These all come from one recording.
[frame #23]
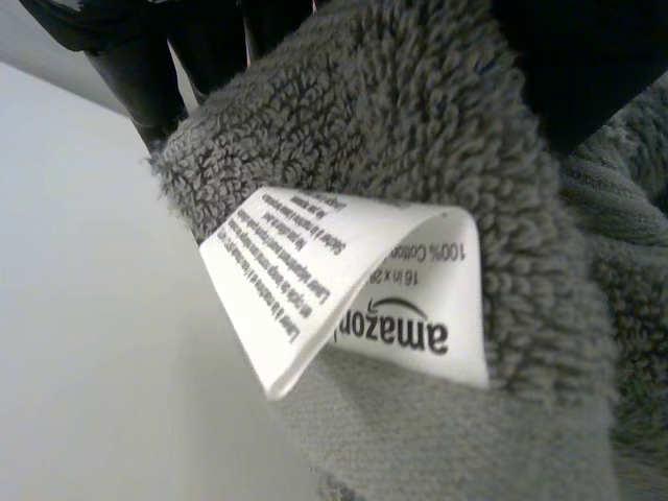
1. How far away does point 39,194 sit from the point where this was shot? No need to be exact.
0.37 metres.
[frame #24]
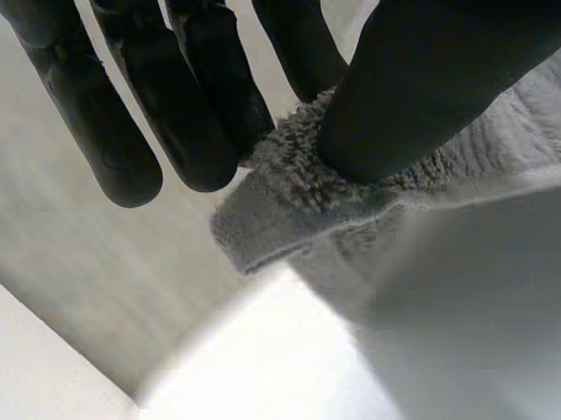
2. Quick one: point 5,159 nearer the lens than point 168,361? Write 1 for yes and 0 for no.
1
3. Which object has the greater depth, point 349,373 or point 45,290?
Point 45,290.
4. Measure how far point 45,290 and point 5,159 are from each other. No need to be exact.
0.18 metres.
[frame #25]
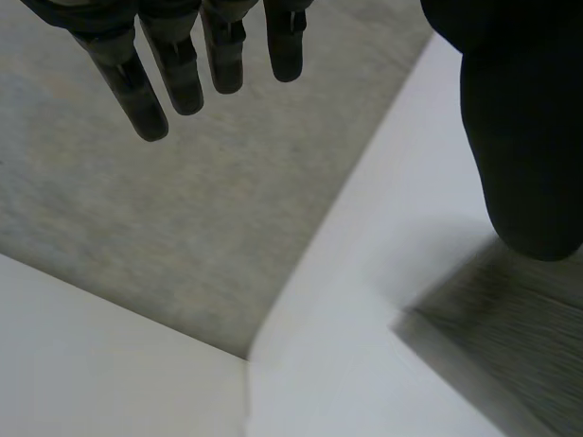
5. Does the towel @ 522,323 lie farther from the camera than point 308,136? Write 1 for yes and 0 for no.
0
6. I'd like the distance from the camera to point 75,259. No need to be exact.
0.58 metres.
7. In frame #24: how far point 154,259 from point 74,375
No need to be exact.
0.18 metres.
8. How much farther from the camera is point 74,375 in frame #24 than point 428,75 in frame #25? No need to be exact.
0.10 metres.
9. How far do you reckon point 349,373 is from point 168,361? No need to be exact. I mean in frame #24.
0.39 metres.
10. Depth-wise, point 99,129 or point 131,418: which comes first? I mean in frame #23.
Point 131,418.
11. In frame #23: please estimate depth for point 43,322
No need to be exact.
0.32 metres.
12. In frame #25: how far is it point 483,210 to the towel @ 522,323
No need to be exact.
0.10 metres.
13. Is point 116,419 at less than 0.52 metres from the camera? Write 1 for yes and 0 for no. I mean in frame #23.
1
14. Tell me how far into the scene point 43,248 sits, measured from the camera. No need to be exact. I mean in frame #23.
0.35 metres.
